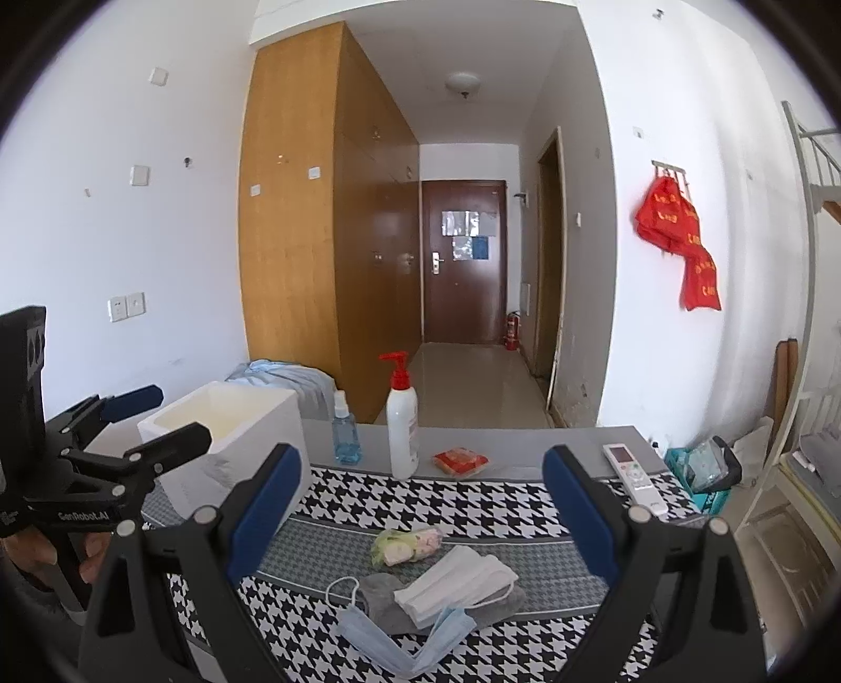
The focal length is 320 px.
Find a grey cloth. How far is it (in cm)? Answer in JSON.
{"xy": [381, 604], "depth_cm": 25.0}
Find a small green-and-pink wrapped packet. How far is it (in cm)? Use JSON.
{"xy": [405, 544], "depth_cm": 31.4}
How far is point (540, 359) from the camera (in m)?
2.773
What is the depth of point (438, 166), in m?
3.383
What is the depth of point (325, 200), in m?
1.323
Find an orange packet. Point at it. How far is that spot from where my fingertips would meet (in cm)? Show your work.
Where the fingertips would meet: pixel (423, 446), depth ≈ 12.9 cm
Orange packet: pixel (460, 461), depth ≈ 48.0 cm
Ahead = object depth - fingertip depth = 48.0 - 12.9 = 35.1 cm
Right of the fingertips ≈ 6.1 cm
Down from the fingertips ≈ 12.5 cm
Straight-line distance = √(ahead² + right² + down²) = √(35.1² + 6.1² + 12.5²) = 37.8 cm
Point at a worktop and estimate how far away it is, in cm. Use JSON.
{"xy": [526, 439], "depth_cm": 56.6}
